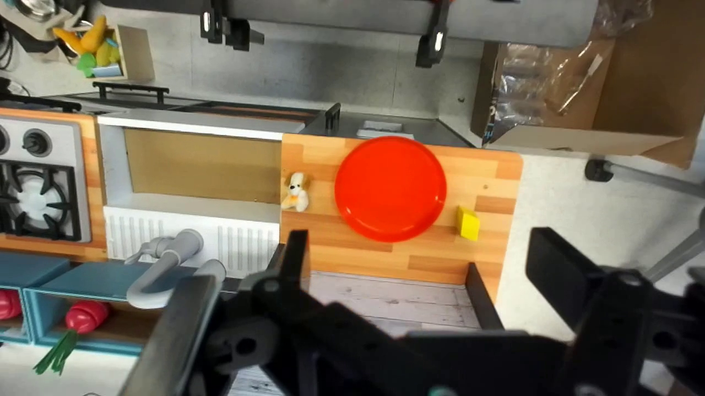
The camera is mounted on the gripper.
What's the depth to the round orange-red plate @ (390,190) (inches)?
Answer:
The round orange-red plate @ (390,190) is at a depth of 26.8 in.
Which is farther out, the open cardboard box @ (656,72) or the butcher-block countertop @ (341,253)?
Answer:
From the camera's viewpoint, the farther of the open cardboard box @ (656,72) and the butcher-block countertop @ (341,253) is the open cardboard box.
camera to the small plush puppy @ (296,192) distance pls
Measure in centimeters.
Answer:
The camera sees the small plush puppy @ (296,192) at a depth of 63.7 cm.
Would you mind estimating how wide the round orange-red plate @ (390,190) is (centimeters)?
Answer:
The width across the round orange-red plate @ (390,190) works out to 18.4 cm.
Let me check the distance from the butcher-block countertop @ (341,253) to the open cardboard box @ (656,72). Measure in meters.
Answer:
From the butcher-block countertop @ (341,253) to the open cardboard box @ (656,72) it is 0.853 m.
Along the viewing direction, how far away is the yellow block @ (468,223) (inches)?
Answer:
Looking through the camera, the yellow block @ (468,223) is about 24.9 in away.
